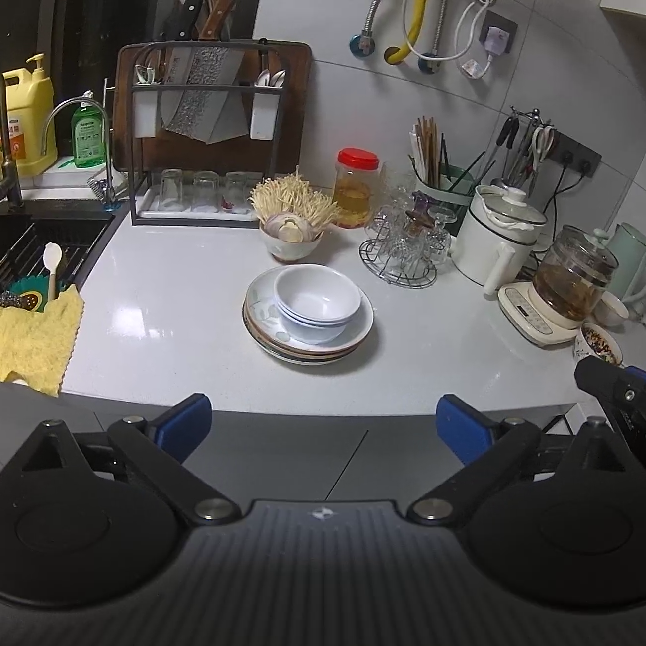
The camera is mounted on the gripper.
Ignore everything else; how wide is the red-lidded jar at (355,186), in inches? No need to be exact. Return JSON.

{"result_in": 4}

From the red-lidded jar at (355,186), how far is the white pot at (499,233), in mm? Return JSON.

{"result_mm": 332}

